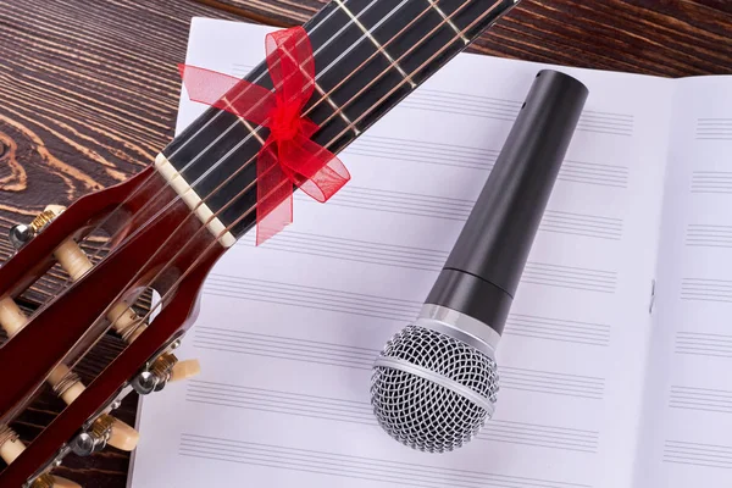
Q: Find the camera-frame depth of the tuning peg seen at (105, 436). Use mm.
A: Its depth is about 517 millimetres.
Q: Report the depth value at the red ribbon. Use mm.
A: Somewhere near 509 millimetres.
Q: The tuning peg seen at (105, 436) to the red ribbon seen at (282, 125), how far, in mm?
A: roughly 135 millimetres
